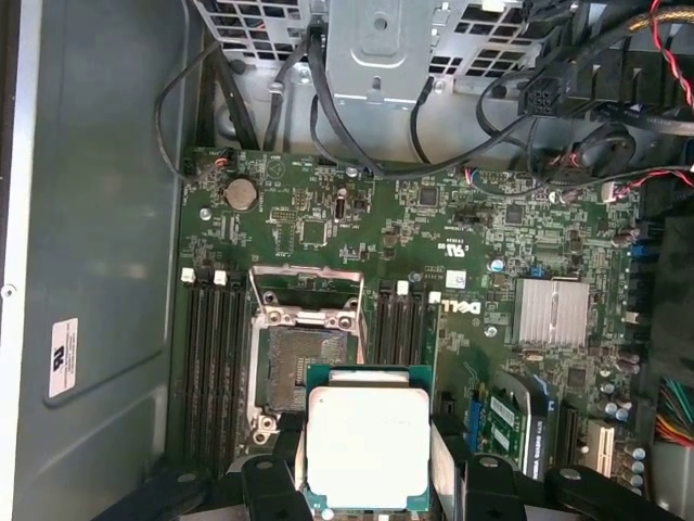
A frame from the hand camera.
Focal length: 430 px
required jaw opening for the silver heatsink (cm):
4.7
